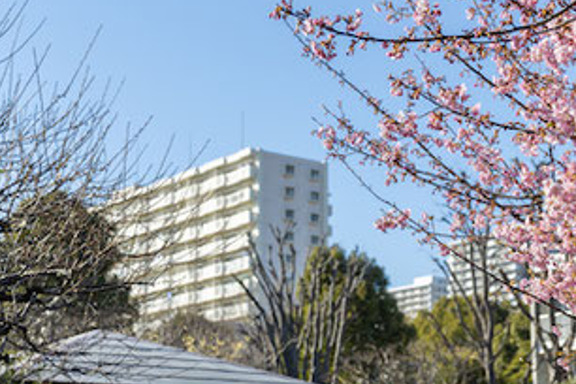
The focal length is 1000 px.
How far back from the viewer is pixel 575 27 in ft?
19.8

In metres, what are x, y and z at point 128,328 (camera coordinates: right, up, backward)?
(-3.92, -3.39, -24.98)

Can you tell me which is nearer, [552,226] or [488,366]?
[552,226]

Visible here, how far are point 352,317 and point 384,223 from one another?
26.6 m

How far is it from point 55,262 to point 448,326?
1389 inches

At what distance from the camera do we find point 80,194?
7.17 meters

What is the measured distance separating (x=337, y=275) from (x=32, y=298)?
29.7m

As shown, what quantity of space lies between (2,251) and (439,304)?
118 feet

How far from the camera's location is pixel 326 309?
28258 mm

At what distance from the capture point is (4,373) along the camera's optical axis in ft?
19.6

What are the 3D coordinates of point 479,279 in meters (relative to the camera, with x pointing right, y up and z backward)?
(5.76, -2.64, -29.64)

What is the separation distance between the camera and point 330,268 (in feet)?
121

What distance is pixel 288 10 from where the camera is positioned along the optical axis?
240 inches

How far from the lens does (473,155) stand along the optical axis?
7.59 meters

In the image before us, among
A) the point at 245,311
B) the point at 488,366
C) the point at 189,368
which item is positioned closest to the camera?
the point at 189,368

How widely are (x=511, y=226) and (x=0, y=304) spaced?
359 centimetres

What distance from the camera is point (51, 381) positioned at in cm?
857

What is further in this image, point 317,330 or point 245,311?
point 245,311

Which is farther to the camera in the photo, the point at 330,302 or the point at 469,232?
the point at 330,302

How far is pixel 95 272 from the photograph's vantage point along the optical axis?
728cm

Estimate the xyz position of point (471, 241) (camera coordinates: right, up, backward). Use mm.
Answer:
(1444, -392, -7745)

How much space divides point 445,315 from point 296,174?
70.1 feet

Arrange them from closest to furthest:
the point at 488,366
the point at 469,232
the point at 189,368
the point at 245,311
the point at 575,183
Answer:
the point at 575,183 < the point at 469,232 < the point at 189,368 < the point at 488,366 < the point at 245,311
